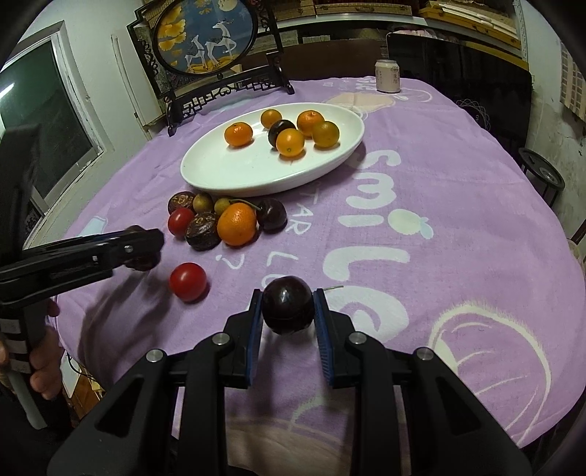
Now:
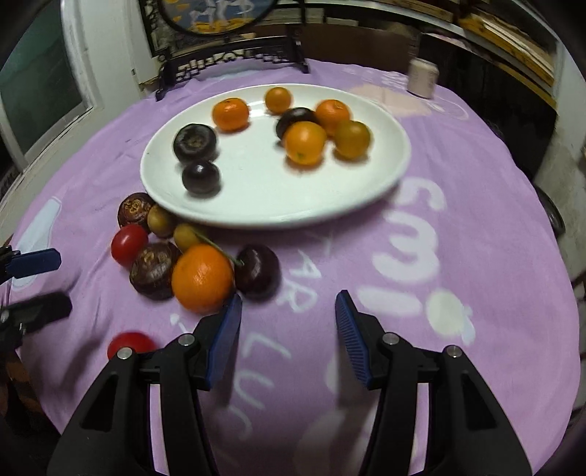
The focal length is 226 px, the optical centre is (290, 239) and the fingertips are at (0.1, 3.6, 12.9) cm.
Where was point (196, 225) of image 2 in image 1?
[229, 197]
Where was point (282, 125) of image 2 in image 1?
[272, 135]
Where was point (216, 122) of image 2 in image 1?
[229, 142]
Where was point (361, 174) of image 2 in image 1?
[333, 154]
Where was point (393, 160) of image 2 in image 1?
[353, 140]
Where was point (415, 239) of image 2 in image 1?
[377, 185]
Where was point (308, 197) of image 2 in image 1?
[298, 169]
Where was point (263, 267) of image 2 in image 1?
[274, 206]
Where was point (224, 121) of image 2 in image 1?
[234, 139]
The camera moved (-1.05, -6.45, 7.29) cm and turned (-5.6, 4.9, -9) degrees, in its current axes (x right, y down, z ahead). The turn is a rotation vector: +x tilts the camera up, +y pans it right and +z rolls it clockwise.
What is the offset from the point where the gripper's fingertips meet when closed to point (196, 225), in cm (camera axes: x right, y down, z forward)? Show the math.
Match in image 1: (229, 197)
Lens distortion: small
With the camera's turn undone = (229, 197) rotated by (5.6, -4.9, 9) degrees = (215, 161)
Disparity in y = 161 − 225 = -64 px
Pixels from centre = 161 − 239 = -78 px
Depth = (focal length × move down − pixels from centre × move ahead) / disparity = (226 × (-6.45) − (-78) × 7.29) / (-64) = (-1457.7 − (-568.62)) / (-64) = -889.08 / (-64) = 13.9 cm
Right of the camera ≈ -6.1 cm
Down from the camera ≈ -0.9 cm
Offset = (right, down, depth) − fingertips = (-6.1, -0.9, 13.9) − (0.1, 3.6, 12.9) = (-6.2, -4.5, 1.0) cm
Between the fingers? no
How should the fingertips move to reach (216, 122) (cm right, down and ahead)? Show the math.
Match in image 1: (229, 142)
Lens distortion: noticeable, but triangulation still works here
With the camera's turn undone = (229, 142) rotated by (5.6, -4.9, 9) degrees = (223, 101)
Disparity in y = 101 − 122 = -21 px
Pixels from centre = 101 − 239 = -138 px
Depth = (focal length × move down − pixels from centre × move ahead) / disparity = (226 × (-6.45) − (-138) × 7.29) / (-21) = (-1457.7 − (-1006.02)) / (-21) = -451.68 / (-21) = 21.5 cm
Right of the camera ≈ -8.0 cm
Down from the camera ≈ -12.8 cm
Offset = (right, down, depth) − fingertips = (-8.0, -12.8, 21.5) − (0.1, 3.6, 12.9) = (-8.1, -16.4, 8.6) cm
Between the fingers? no
